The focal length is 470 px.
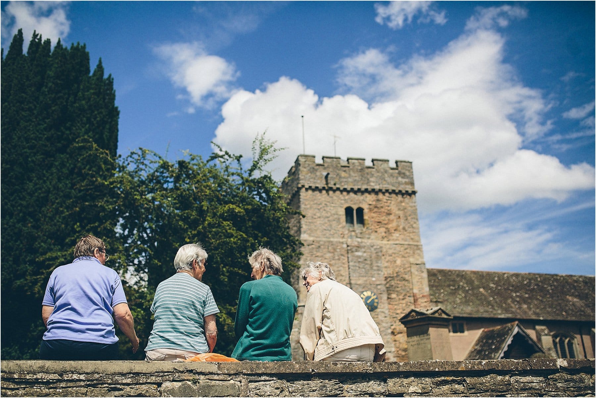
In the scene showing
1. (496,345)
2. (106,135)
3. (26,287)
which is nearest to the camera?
(26,287)

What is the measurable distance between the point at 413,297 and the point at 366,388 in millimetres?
23150

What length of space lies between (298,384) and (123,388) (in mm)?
1695

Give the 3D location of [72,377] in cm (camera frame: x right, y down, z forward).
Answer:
(-208, 164, 434)

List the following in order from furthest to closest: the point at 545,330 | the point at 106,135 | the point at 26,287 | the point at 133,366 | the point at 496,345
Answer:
1. the point at 545,330
2. the point at 496,345
3. the point at 106,135
4. the point at 26,287
5. the point at 133,366

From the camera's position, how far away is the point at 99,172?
18.7 metres

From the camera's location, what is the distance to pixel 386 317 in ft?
84.8

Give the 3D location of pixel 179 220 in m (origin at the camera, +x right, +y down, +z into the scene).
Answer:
(-4.61, 0.82, 18.33)

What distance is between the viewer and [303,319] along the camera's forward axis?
213 inches

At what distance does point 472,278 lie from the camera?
102 feet

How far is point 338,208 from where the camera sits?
2839cm

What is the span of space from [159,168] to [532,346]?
1968 cm

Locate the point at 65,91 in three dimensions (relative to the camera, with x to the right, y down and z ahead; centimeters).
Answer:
(-934, -429, 1892)

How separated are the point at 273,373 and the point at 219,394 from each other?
55 cm

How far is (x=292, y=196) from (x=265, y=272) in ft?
79.9

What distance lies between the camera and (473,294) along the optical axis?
96.6ft

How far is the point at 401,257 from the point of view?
27.9m

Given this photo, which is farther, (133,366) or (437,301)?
(437,301)

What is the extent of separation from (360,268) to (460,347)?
7.11m

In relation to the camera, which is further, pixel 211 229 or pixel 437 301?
pixel 437 301

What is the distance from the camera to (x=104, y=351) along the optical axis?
450 centimetres

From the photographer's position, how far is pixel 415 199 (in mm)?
29391

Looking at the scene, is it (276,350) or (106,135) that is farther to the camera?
(106,135)
